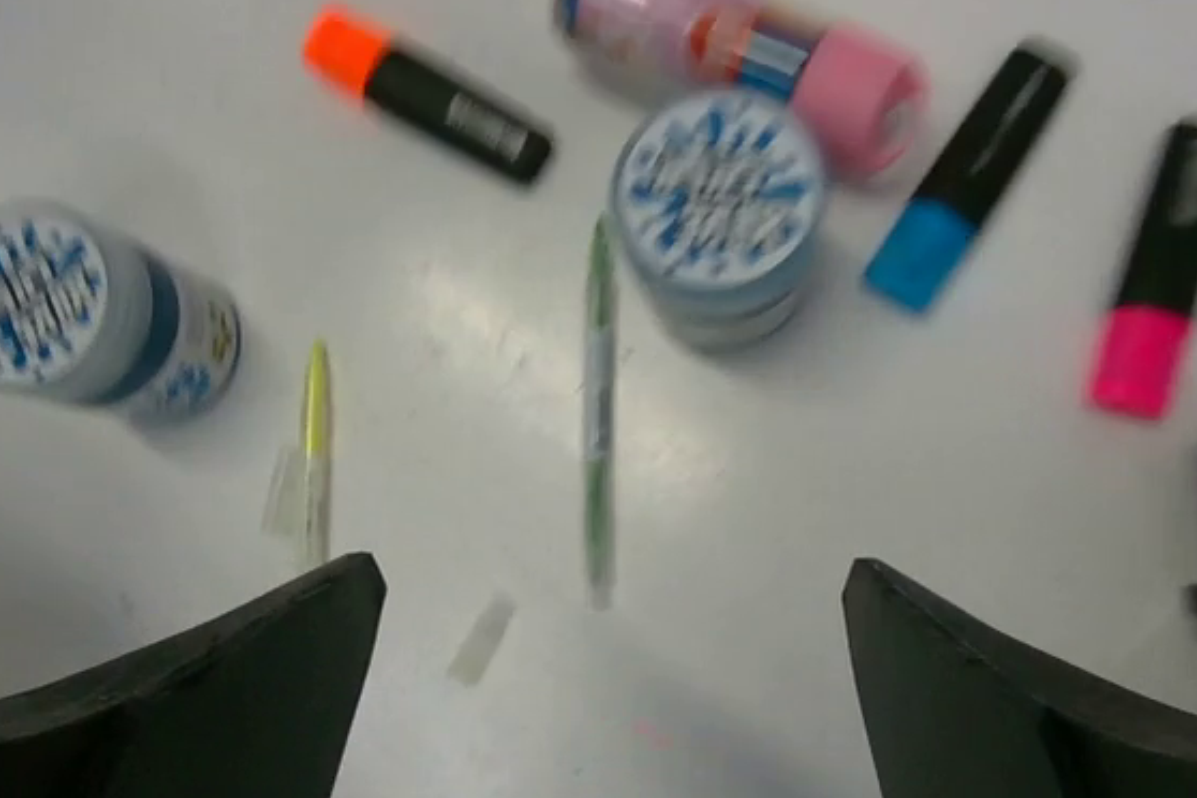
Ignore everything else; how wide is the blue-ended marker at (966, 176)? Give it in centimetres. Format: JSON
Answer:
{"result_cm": 2.6}
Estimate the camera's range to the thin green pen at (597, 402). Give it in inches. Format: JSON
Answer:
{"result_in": 12.4}
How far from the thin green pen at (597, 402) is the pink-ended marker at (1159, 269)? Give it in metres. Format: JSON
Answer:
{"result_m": 0.199}
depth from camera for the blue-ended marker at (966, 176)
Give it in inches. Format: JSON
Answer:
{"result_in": 11.5}
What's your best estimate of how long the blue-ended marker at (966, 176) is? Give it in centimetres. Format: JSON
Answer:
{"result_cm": 10.5}
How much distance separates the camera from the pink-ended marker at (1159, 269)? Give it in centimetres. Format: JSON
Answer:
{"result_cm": 28.3}
